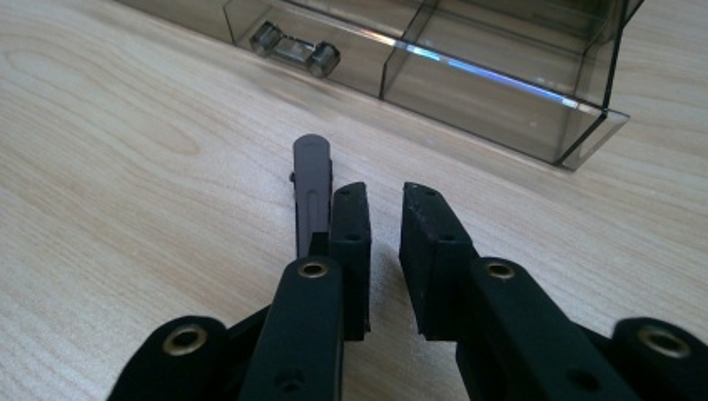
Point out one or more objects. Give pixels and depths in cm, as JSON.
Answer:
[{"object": "box", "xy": [503, 76], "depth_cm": 11.3}, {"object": "slim grey bar", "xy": [313, 187], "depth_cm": 11.2}]

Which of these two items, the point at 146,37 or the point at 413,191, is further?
the point at 146,37

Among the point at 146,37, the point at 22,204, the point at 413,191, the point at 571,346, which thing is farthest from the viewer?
the point at 146,37

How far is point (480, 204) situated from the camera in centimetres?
12.7

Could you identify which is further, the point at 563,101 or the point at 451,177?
the point at 451,177

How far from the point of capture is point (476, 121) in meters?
0.134

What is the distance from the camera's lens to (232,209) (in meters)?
0.121

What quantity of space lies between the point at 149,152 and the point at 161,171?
1.0 centimetres

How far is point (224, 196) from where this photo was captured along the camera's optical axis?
0.406ft

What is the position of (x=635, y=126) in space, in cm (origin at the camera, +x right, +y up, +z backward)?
(11.7, 3.1, -14.8)

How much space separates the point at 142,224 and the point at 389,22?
13.9 centimetres

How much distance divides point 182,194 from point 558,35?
18.3cm

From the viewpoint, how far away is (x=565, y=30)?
0.176 m

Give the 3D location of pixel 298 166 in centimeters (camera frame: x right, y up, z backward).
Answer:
(-1.8, 1.2, -11.9)

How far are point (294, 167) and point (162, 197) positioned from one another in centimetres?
4.6

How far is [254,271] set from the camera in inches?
4.38

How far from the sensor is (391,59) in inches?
4.96

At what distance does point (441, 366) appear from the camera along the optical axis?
10.0 cm
